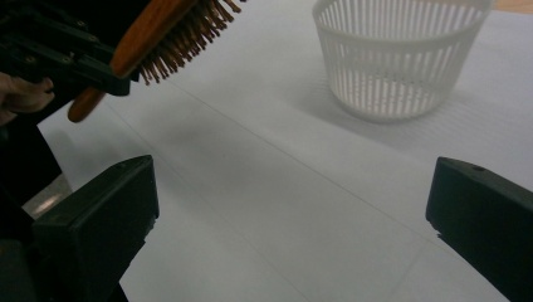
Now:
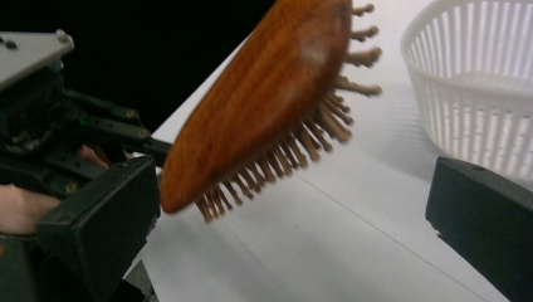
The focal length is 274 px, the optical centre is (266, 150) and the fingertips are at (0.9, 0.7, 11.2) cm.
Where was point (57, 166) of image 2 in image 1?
[16, 43]
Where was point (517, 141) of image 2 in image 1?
[392, 93]
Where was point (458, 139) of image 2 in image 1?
[354, 92]
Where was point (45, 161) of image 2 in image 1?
[4, 38]
